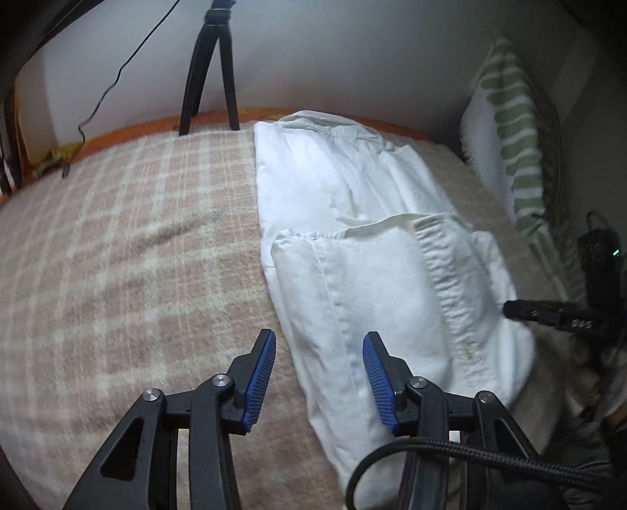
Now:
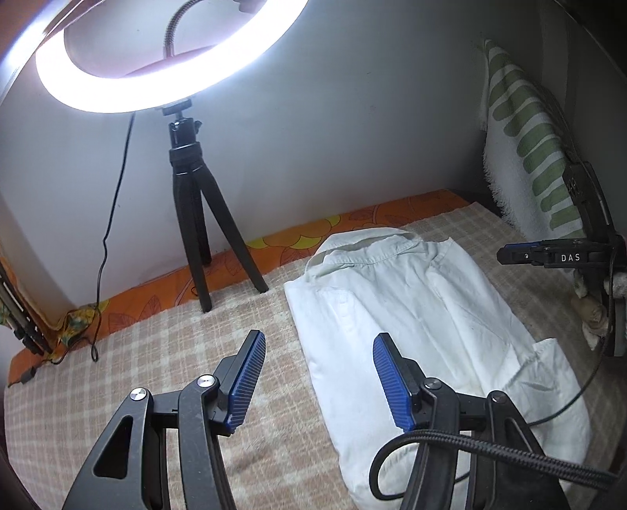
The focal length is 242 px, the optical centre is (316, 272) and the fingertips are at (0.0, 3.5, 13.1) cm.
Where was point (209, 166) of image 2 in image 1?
[230, 28]
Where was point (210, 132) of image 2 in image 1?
[242, 9]
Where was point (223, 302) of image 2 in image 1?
[198, 132]
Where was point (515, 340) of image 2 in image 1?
[453, 220]
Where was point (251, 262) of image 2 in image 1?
[235, 109]
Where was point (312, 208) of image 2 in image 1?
[295, 96]
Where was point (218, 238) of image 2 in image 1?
[210, 97]
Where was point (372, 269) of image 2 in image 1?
[332, 139]
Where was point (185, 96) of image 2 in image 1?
out of view
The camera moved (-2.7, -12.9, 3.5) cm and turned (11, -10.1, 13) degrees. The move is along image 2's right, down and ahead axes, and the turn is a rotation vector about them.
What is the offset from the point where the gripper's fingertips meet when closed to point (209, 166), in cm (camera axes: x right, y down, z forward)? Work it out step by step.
Same point in image 1: (230, 28)
Lens distortion: too large to triangulate
Estimated depth ≈ 24.9 cm
Right of the camera ≈ -12.8 cm
Down from the camera ≈ -12.7 cm
From the fingertips = (right, down, depth) − fingertips = (-12.8, -12.7, 24.9) − (0.0, 3.5, 13.1) = (-12.8, -16.2, 11.8) cm
If I closed now, would that point be between the fingertips? no
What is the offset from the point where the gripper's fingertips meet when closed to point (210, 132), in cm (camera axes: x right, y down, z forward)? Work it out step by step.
Same point in image 1: (242, 9)
Lens distortion: too large to triangulate
Estimated depth ≈ 22.3 cm
Right of the camera ≈ -12.1 cm
Down from the camera ≈ -16.0 cm
From the fingertips = (right, down, depth) − fingertips = (-12.1, -16.0, 22.3) − (0.0, 3.5, 13.1) = (-12.1, -19.5, 9.2) cm
If I closed now, would that point be between the fingertips? no
